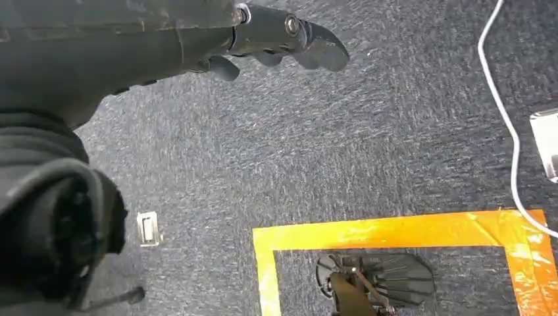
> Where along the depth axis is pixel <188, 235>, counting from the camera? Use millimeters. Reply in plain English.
The range from the camera to pixel <188, 235> is 853 mm.
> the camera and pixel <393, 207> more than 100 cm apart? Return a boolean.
False
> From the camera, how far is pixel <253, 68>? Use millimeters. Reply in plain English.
The estimated depth of pixel <253, 68> from the camera is 728 mm.
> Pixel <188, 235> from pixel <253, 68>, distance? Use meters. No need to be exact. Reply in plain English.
Taking depth into account, pixel <188, 235> and pixel <253, 68> are 0.53 m apart.
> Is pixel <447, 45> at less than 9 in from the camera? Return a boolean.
False
